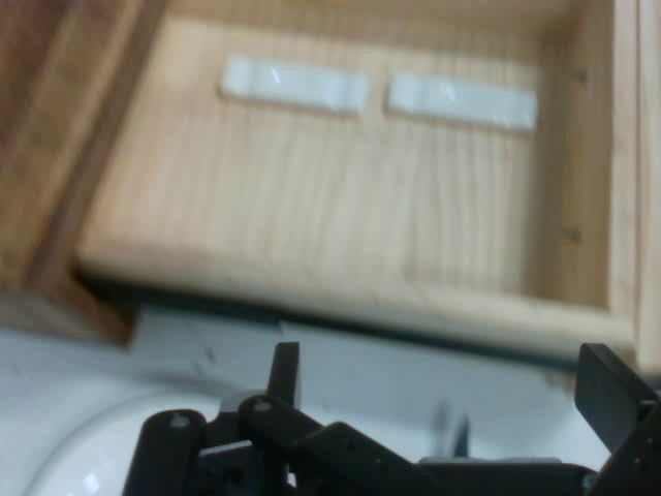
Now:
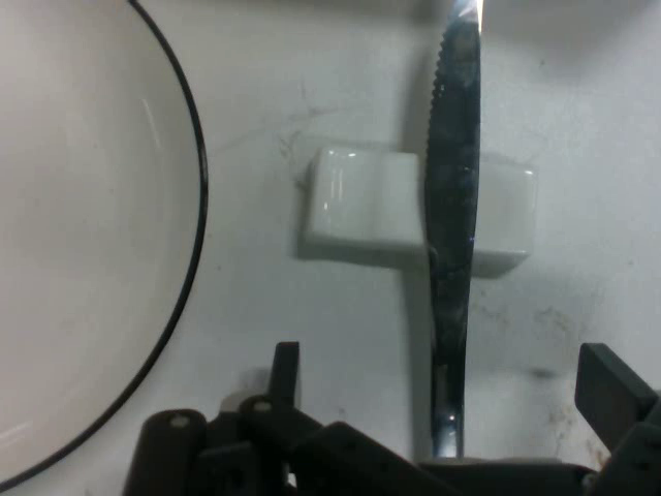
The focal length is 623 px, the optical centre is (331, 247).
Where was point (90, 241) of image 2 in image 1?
out of view
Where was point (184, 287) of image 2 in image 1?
out of view
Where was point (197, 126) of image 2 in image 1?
out of view
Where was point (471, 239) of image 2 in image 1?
out of view
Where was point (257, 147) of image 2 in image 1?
out of view
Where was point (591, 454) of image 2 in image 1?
out of view
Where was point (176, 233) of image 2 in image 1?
out of view
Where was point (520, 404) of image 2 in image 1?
out of view
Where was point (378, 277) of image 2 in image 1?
out of view
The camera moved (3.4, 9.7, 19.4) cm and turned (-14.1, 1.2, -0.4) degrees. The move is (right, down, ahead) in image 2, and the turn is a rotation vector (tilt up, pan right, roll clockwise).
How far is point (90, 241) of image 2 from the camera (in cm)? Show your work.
In image 1: out of view, so can't triangulate
Depth ≈ 20.7 cm
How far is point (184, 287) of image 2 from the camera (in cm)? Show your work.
In image 1: out of view, so can't triangulate
Depth ≈ 19.3 cm
